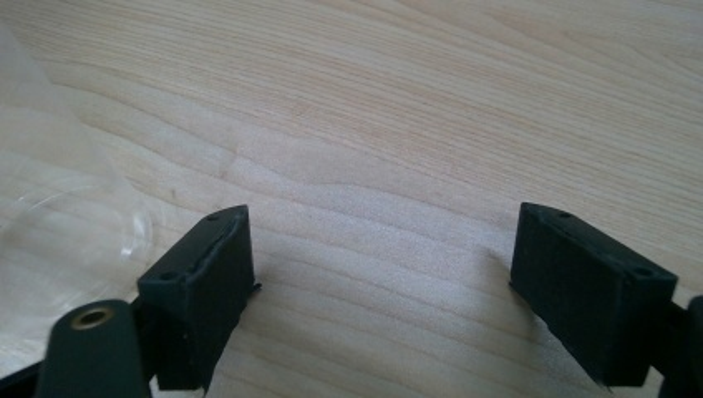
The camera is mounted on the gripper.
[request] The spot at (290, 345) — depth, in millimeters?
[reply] 95
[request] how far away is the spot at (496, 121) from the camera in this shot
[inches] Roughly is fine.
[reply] 5
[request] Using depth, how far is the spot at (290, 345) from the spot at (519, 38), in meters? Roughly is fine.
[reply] 0.15
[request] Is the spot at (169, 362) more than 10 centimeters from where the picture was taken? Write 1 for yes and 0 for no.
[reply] 0
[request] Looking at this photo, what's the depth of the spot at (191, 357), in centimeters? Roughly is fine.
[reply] 6
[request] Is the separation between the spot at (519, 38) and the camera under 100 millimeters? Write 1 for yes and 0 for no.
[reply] 0
